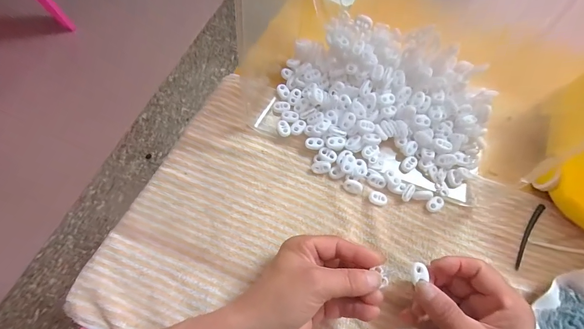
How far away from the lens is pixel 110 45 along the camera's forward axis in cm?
112.5

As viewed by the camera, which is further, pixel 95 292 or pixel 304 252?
pixel 95 292

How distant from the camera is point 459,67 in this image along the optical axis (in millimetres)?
356

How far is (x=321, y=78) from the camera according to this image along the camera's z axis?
1.238 feet

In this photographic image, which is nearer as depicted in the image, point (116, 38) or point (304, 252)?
point (304, 252)

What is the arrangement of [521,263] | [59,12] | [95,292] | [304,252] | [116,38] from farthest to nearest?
1. [116,38]
2. [59,12]
3. [521,263]
4. [95,292]
5. [304,252]

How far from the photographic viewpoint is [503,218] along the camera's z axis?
33.7 centimetres

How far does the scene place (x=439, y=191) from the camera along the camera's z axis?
0.339m

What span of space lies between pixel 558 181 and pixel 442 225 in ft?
0.442

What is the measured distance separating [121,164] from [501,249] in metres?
0.924

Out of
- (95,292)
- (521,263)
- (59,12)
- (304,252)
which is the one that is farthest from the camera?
(59,12)

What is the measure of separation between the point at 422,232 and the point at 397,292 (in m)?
0.074

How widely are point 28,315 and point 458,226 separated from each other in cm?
94.7

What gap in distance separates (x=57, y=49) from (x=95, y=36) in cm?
15.2

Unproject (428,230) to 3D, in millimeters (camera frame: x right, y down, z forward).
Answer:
(155, 76, 333)

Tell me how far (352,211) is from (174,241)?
20.0cm

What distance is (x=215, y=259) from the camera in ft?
1.022

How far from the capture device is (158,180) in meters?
0.341

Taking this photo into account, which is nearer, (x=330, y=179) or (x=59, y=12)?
(x=330, y=179)

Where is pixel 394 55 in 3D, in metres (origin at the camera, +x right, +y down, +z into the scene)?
(0.125, -0.132, 0.355)

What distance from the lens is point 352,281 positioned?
241mm

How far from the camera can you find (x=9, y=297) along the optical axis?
72.0cm

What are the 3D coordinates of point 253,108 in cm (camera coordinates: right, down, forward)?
(-4.9, -7.1, 36.8)
